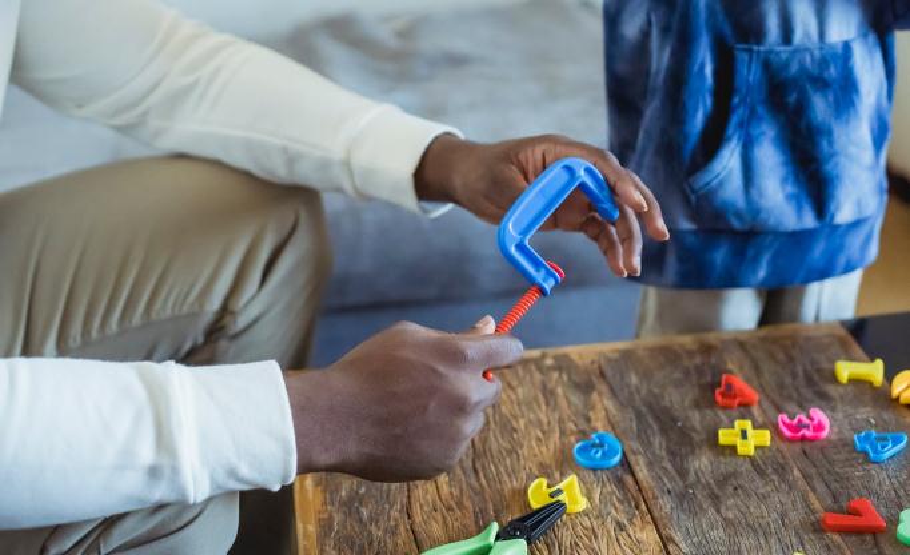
Query: Say the depth of the blue toy clamp. Measure in m.
Result: 1.36 m
Query: I want to know how far the red spiral screw at x=521, y=311 is from the blue toy clamp at x=545, y=208. Measure in m.
Result: 0.09 m
Query: Range to the plastic toy letter at x=855, y=519? Measure in m.
Result: 1.32 m
Query: Can you tell if the red spiral screw is closer to the camera than the spot at x=367, y=279? True or false?
Result: true
Query: What distance separates the spot at x=103, y=227 from the camera? Measure in m.
Result: 1.58 m
Query: Camera-to-spot at x=250, y=472 range? Measure in m.
Result: 1.22 m
